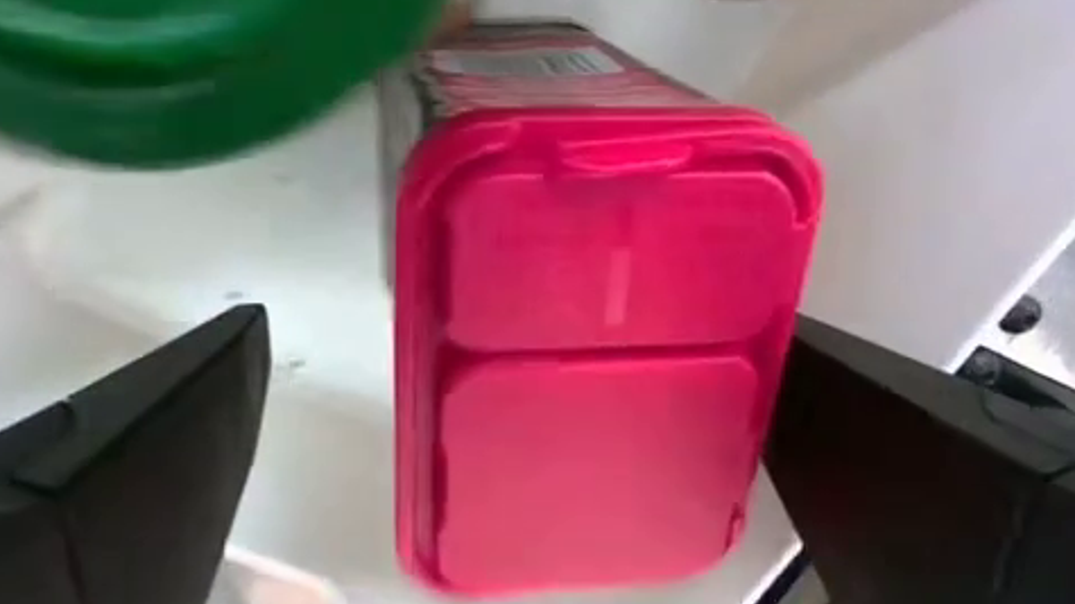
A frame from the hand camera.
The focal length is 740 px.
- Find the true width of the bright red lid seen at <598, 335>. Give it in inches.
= 1.7
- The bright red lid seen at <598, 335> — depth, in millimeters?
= 81
